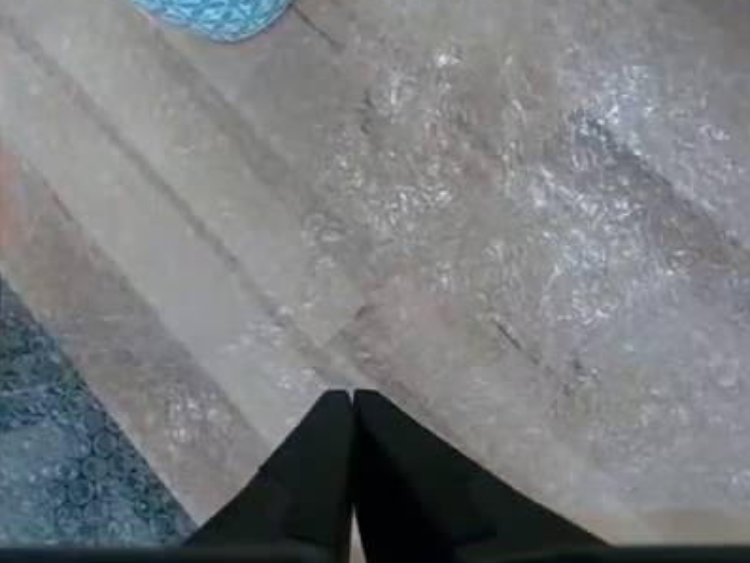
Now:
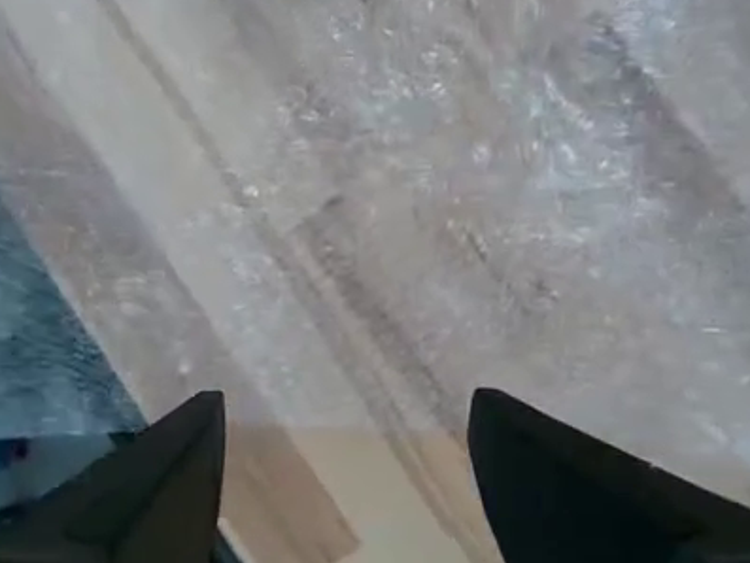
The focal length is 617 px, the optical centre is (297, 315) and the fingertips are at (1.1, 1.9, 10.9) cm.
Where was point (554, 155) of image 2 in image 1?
[566, 240]
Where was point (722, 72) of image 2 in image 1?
[709, 145]
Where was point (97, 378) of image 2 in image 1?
[160, 507]
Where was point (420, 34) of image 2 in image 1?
[421, 152]
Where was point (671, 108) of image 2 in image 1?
[669, 183]
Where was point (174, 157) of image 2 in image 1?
[213, 289]
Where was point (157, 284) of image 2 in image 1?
[209, 407]
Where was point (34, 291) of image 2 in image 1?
[95, 430]
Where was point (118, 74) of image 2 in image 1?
[155, 223]
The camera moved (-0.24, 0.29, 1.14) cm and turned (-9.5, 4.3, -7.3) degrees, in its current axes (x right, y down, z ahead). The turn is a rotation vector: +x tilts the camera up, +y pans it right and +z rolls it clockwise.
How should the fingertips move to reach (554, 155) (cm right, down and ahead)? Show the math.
Match in image 1: (566, 240)
Lens distortion: small
Corrected for the turn = (566, 240) rotated by (9.5, -4.3, 7.3) degrees = (533, 170)
Disparity in x = 533 - 554 = -21 px
Pixels from centre = 533 - 297 = 236 px
Depth = (focal length * move right - pixels from centre * move ahead) / disparity = (617 * (-0.24) - 236 * 1.14) / (-21) = (-148.08 - 269.04) / (-21) = -417.12 / (-21) = 19.9 cm
Right of the camera = (x - centre x) * depth / focal length = (554 - 297) * 19.9 / 617 = 8.3 cm
Down from the camera = (y - centre y) * depth / focal length = (155 - 315) * 19.9 / 617 = -5.2 cm
Offset = (right, down, depth) - fingertips = (8.3, -5.2, 19.9) - (1.1, 1.9, 10.9) = (7.2, -7.1, 9.0) cm
If I closed now, would that point be between the fingertips? no
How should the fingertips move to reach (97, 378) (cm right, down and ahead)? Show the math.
Match in image 1: (160, 507)
Lens distortion: small
Corrected for the turn = (160, 507) rotated by (9.5, -4.3, 7.3) degrees = (99, 381)
Disparity in y = 381 - 378 = 3 px, too small to triangulate
Depth: about 26.5 cm
Right of the camera = (x - centre x) * depth / focal length = (97 - 297) * 26.5 / 617 = -8.6 cm
Down from the camera = (y - centre y) * depth / focal length = (378 - 315) * 26.5 / 617 = 2.7 cm
Offset = (right, down, depth) - fingertips = (-8.6, 2.7, 26.5) - (1.1, 1.9, 10.9) = (-9.7, 0.8, 15.6) cm
If I closed now, would that point be between the fingertips? no
